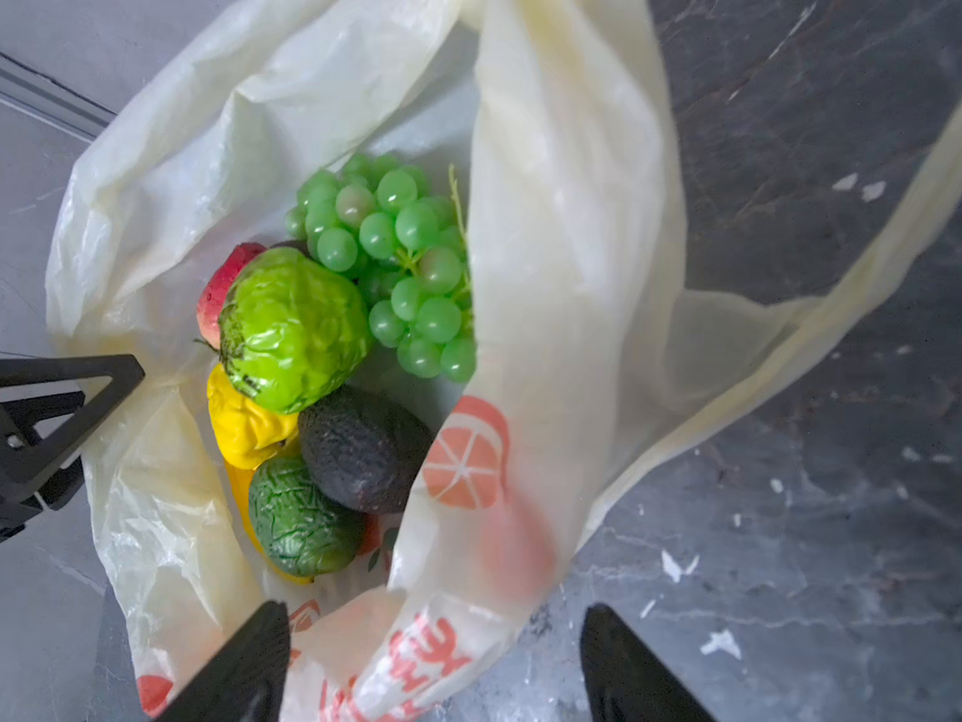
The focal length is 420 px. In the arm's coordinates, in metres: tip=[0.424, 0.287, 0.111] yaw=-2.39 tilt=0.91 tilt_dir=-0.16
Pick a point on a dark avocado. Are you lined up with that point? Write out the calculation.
Dark avocado: pixel (367, 443)
Spot straight below the gripper: (584, 555)
Gap right in the picture ≈ -0.072 m
Gap up in the picture ≈ 0.043 m
Picture right, in the arm's axes = (cos(yaw), sin(yaw)) = (cos(-2.39), sin(-2.39)) = (-0.731, -0.683)
Picture up, in the arm's axes = (-sin(yaw), cos(yaw)) = (0.683, -0.731)
Move = gap right × picture right + gap up × picture up = -0.072 × (-0.731, -0.683) + 0.043 × (0.683, -0.731) = (0.082, 0.018) m
New position = tip + move = (0.424, 0.287) + (0.082, 0.018) = (0.506, 0.305) m
Length of the move = √(0.082² + 0.018²) = 0.084 m
Lined up (within 0.02 m)? 0.084 ≥ 0.02, so no
